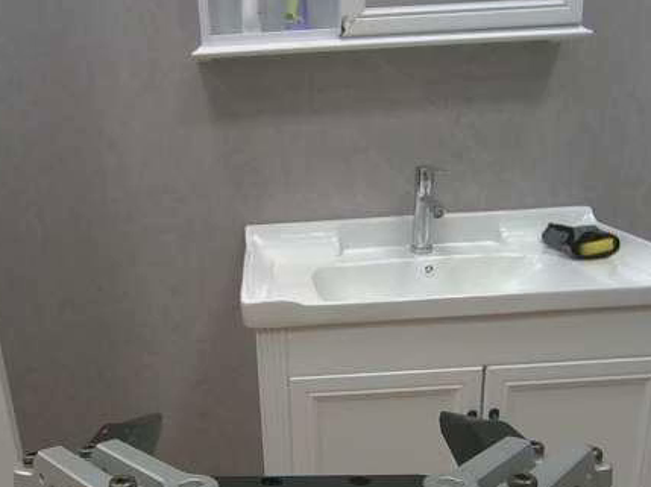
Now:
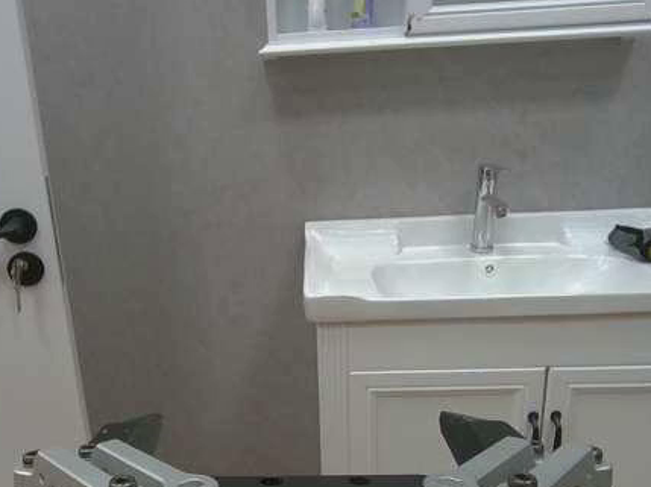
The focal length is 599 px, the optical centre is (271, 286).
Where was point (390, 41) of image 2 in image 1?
[326, 43]
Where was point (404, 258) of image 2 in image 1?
[345, 260]
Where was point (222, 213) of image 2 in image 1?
[159, 218]
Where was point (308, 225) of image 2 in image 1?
[249, 228]
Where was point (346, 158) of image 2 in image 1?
[285, 160]
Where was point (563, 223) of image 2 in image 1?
[500, 223]
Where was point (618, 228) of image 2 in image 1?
[551, 226]
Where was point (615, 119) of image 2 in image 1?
[545, 120]
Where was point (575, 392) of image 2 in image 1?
[512, 389]
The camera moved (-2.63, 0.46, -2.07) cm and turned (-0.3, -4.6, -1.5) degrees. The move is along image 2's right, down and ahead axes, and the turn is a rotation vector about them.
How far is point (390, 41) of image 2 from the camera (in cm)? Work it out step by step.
Same point in image 1: (326, 43)
Lens distortion: small
Without the rotation = (326, 43) rotated by (0.3, 4.6, 1.5) degrees = (382, 39)
Parallax in x = 382 − 390 = -8 px, too small to triangulate
Depth by eye ≈ 116.5 cm
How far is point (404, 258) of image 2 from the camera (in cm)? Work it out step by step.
Same point in image 1: (345, 260)
Lens distortion: small
Without the rotation = (345, 260) rotated by (0.3, 4.6, 1.5) degrees = (395, 259)
Parallax in x = 395 − 404 = -9 px, too small to triangulate
Depth by eye ≈ 132.9 cm
